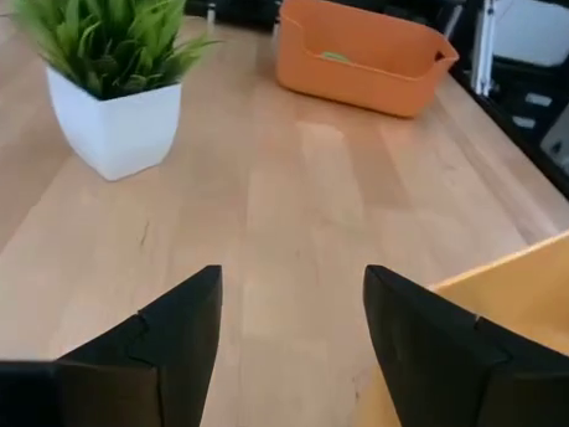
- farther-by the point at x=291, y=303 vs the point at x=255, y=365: 0.04m
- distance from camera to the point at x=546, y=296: 0.25m
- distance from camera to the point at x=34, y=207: 0.25m
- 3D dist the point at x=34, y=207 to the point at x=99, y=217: 0.04m
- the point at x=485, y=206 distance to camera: 0.38m
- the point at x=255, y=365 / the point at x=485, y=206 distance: 0.27m
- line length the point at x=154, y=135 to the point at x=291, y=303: 0.16m
